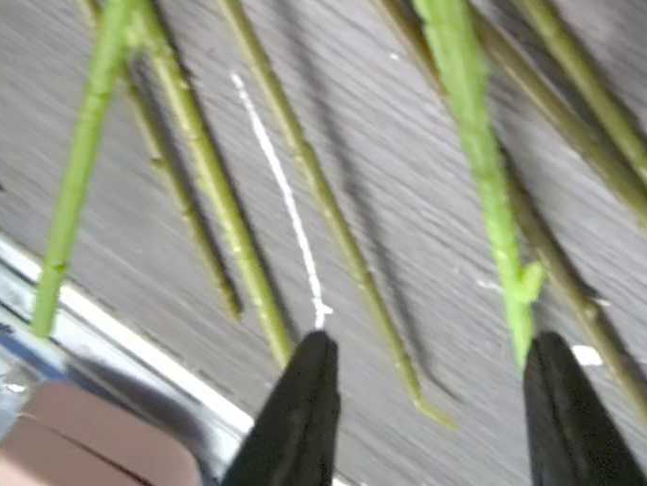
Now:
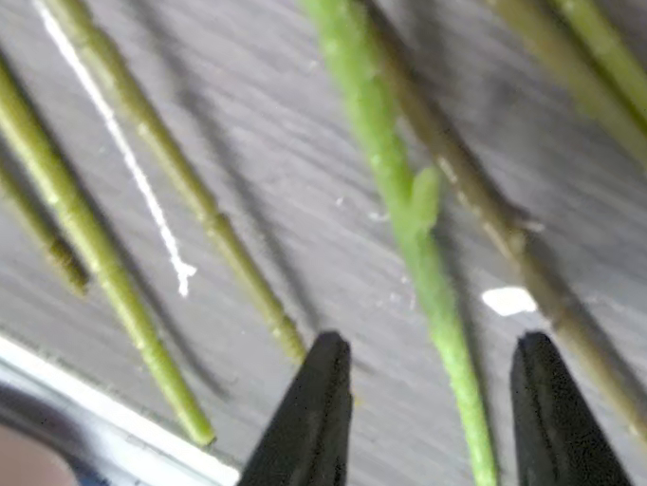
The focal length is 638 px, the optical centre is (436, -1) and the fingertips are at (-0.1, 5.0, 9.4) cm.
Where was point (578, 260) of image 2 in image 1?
[635, 331]
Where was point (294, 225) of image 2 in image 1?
[417, 284]
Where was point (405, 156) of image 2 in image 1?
[520, 251]
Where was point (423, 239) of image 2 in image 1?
[524, 308]
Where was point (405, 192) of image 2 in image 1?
[519, 276]
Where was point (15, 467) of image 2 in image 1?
[156, 457]
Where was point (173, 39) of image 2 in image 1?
[347, 147]
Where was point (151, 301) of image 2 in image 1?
[290, 330]
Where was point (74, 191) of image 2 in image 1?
[250, 243]
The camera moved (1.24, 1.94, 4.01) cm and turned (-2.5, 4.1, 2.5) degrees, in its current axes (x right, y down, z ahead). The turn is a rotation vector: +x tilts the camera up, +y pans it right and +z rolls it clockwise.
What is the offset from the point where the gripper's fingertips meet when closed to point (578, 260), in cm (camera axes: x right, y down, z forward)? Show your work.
In image 1: (635, 331)
Lens distortion: small, but non-square pixels can throw off triangulation
Depth by eye ≈ 9.8 cm
Right of the camera ≈ 2.2 cm
Down from the camera ≈ 3.8 cm
Offset = (right, down, depth) - fingertips = (2.2, 3.8, 9.8) - (-0.1, 5.0, 9.4) = (2.3, -1.2, 0.4) cm
Between the fingers? maybe
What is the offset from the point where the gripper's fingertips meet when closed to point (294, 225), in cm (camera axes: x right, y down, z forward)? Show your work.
In image 1: (417, 284)
Lens distortion: small
Corrected for the turn = (417, 284) rotated by (2.5, -4.1, -2.5) degrees = (384, 254)
Shift in x = 384 - 294 = 90 px
Pixels from centre = 384 - 436 = -52 px
Depth = (focal length × move right - pixels from centre × move ahead) / shift = (638 × 1.24 - (-52) × 4.01) / 90 = (791.12 - (-208.52)) / 90 = 999.64 / 90 = 11.1 cm
Right of the camera ≈ -2.5 cm
Down from the camera ≈ 3.7 cm
Offset = (right, down, depth) - fingertips = (-2.5, 3.7, 11.1) - (-0.1, 5.0, 9.4) = (-2.4, -1.3, 1.7) cm
Between the fingers? no
